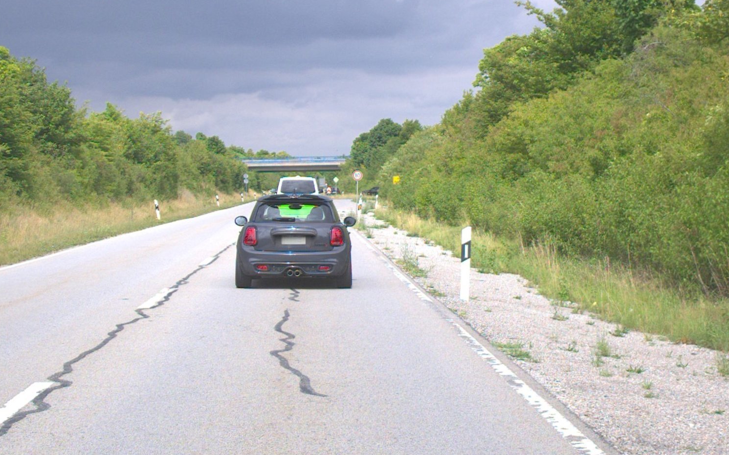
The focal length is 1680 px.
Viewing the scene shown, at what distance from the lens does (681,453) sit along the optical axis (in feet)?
32.9

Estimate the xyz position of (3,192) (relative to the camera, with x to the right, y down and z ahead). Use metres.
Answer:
(-11.74, -1.14, 54.25)

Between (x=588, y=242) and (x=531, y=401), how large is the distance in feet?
69.7

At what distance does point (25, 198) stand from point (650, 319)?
1686 inches

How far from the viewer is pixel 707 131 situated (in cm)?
3184

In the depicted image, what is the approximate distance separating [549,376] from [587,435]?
3.37 m

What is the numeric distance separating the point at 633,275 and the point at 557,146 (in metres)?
16.1

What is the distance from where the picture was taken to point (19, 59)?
73.1 meters

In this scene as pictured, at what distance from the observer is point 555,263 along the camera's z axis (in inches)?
1286

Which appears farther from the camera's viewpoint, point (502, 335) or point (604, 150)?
point (604, 150)

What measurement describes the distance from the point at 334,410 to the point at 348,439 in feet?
4.12

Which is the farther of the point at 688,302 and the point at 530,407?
the point at 688,302

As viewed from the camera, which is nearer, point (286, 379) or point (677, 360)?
point (286, 379)

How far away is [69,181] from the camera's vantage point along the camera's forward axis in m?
70.2

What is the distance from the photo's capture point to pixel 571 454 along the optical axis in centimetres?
961

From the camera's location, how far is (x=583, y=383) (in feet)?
43.7

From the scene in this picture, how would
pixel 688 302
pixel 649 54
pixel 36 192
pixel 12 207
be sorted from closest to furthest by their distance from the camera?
pixel 688 302
pixel 649 54
pixel 12 207
pixel 36 192

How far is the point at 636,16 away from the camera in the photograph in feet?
164

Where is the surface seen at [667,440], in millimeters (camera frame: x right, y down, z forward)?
(1863, 1306, 10382)

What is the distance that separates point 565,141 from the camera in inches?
1742

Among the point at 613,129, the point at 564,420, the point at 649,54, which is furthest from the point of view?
the point at 649,54

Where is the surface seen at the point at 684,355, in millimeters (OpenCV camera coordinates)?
(3359, 1335, 17702)

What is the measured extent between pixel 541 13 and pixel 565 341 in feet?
138
